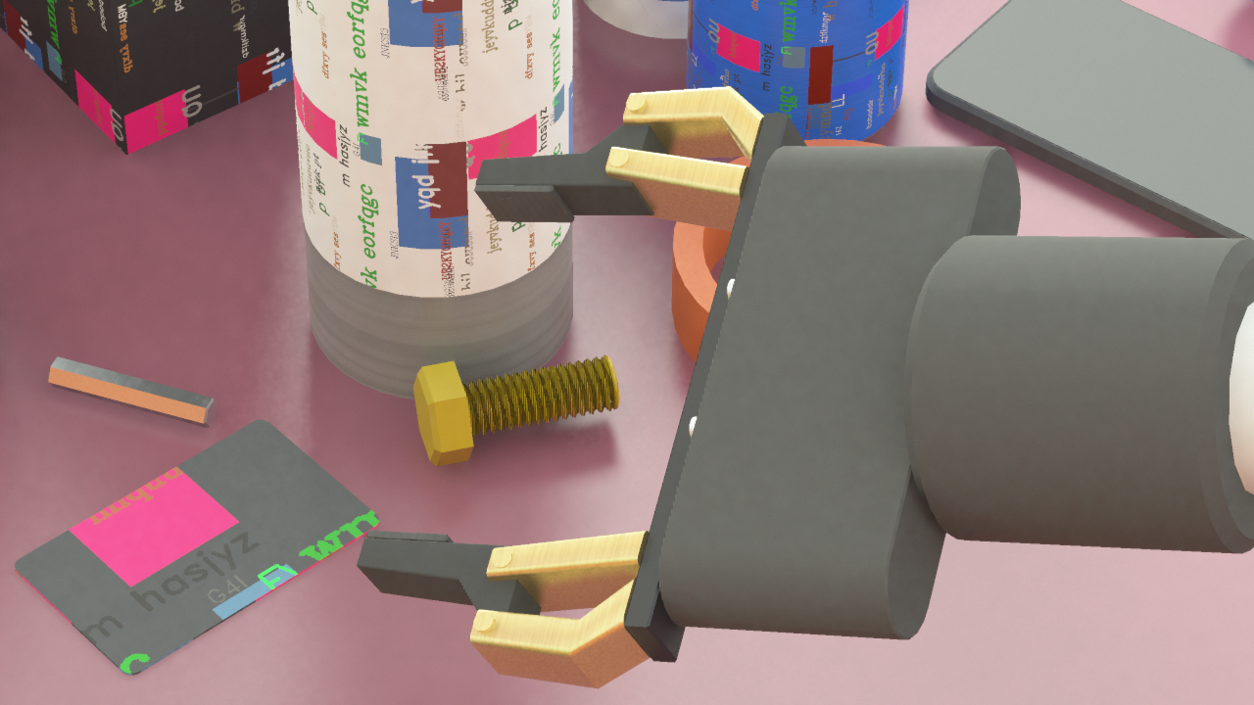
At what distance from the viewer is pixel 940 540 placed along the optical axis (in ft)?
2.696

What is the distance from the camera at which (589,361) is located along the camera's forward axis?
110.0cm

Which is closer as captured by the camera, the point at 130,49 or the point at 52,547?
the point at 52,547

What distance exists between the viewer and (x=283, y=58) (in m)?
1.208

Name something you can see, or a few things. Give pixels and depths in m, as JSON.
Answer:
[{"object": "bolt", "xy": [505, 401], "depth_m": 1.092}, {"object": "card", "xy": [196, 546], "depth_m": 1.074}]

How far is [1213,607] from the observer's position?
1061 millimetres

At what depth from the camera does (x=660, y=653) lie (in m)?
0.826

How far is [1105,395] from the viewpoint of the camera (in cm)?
77.9

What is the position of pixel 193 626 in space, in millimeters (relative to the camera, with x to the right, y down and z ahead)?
(-115, 73, 1053)

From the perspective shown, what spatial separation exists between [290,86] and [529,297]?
151 millimetres

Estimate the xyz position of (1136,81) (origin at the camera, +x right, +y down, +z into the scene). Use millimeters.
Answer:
(155, -82, 1207)

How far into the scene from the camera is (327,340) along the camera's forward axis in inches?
44.20

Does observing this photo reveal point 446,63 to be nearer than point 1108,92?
Yes

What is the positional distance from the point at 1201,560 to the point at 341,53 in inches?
10.60

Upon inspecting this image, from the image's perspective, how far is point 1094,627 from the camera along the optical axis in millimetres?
1056

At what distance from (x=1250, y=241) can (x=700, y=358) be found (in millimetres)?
122

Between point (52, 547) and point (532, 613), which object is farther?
point (52, 547)

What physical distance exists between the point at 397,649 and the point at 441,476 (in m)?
0.065
